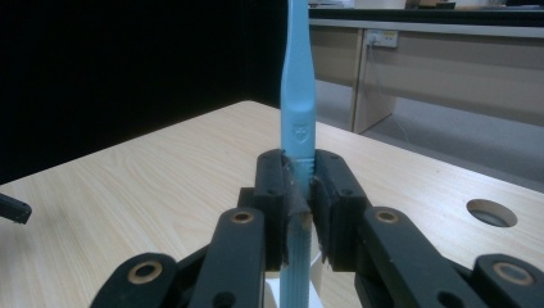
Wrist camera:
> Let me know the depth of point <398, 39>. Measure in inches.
It's 61.5 in away.
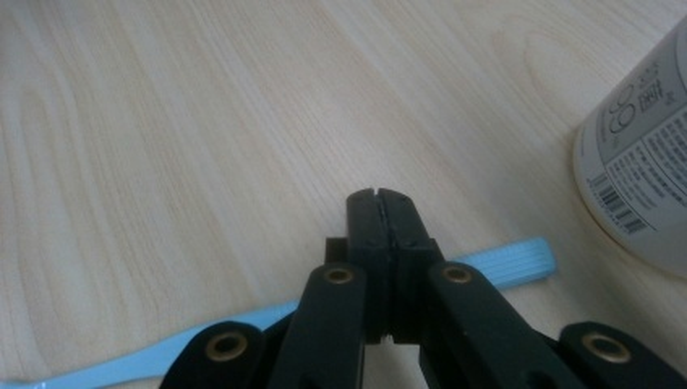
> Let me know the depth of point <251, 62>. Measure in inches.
It's 5.7 in away.
